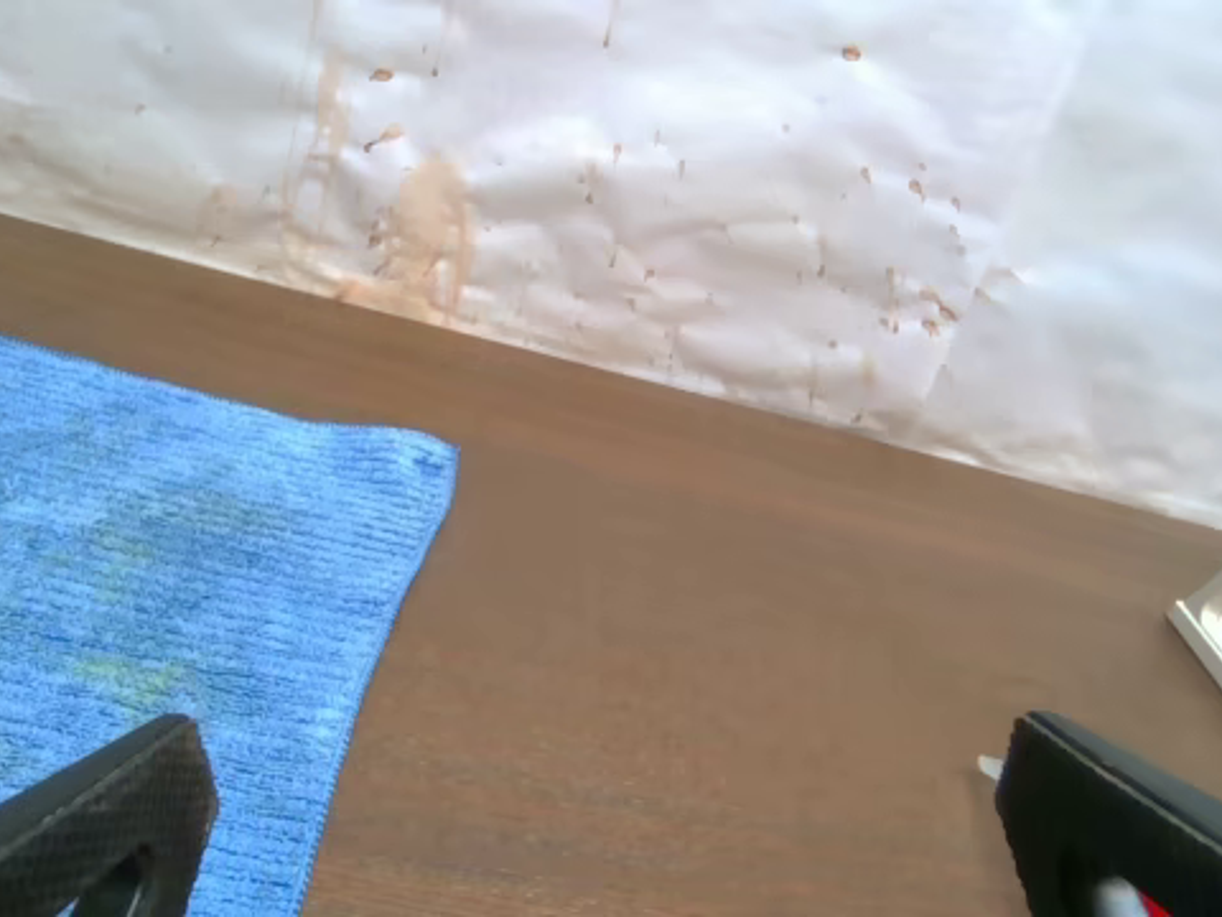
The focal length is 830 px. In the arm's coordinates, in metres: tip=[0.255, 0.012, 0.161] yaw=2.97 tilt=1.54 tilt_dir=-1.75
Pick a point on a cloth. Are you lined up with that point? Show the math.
Cloth: at (31, 599)
Where the gripper would land, going straight down: below the picture
Gap right in the picture ≈ -0.176 m
Gap up in the picture ≈ 0.156 m
Picture right, in the arm's axes = (cos(yaw), sin(yaw)) = (cos(2.97), sin(2.97)) = (-0.985, 0.171)
Picture up, in the arm's axes = (-sin(yaw), cos(yaw)) = (-0.171, -0.985)
Move = gap right × picture right + gap up × picture up = -0.176 × (-0.985, 0.171) + 0.156 × (-0.171, -0.985) = (0.147, -0.184) m
Goal = tip + move = (0.255, 0.012) + (0.147, -0.184) = (0.402, -0.172) m
Length of the move = √(0.147² + (-0.184)²) = 0.236 m
Lined up (within 0.02 m)? 0.236 ≥ 0.02, so no
